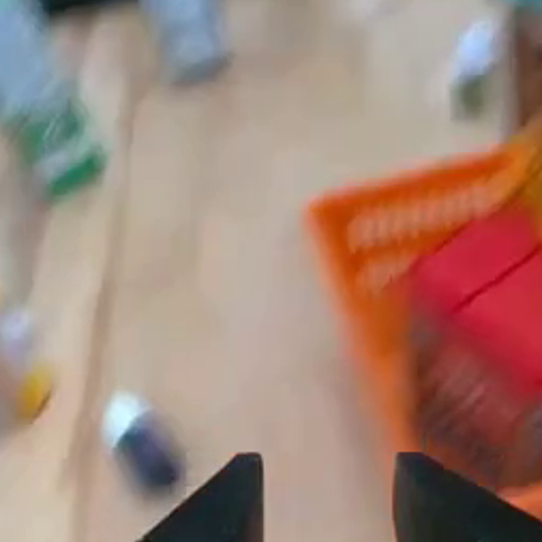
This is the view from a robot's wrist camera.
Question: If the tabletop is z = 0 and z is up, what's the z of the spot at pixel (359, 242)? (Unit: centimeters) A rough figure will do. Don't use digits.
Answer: Four centimetres

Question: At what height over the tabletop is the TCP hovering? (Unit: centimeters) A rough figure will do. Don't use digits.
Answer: Fourteen centimetres

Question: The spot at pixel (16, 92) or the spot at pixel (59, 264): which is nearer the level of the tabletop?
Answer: The spot at pixel (59, 264)

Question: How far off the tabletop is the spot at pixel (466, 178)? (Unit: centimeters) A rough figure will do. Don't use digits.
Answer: Five centimetres

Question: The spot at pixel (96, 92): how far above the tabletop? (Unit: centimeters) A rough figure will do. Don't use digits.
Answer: Zero centimetres

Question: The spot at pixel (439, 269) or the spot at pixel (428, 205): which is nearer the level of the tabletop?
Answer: The spot at pixel (428, 205)

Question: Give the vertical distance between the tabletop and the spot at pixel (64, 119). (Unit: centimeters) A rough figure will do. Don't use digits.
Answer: Four centimetres

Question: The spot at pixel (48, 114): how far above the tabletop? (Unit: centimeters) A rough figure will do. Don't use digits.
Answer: Five centimetres

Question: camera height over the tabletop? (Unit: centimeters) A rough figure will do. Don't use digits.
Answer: Twenty-four centimetres

